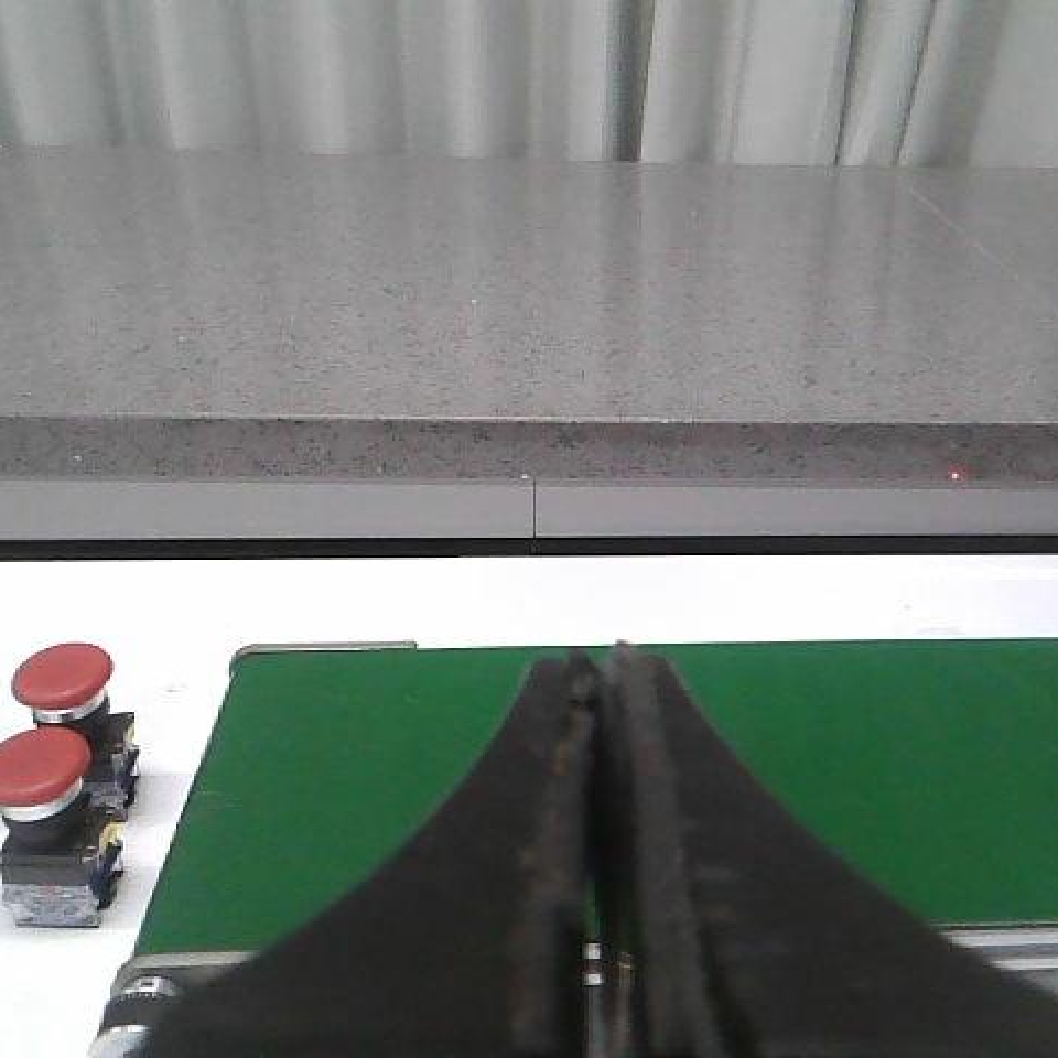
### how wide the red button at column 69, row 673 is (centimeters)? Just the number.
3.7

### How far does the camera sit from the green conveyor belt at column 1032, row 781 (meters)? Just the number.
0.411

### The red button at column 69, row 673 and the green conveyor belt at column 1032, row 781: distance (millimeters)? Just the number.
382

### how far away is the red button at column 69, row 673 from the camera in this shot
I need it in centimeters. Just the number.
44.4

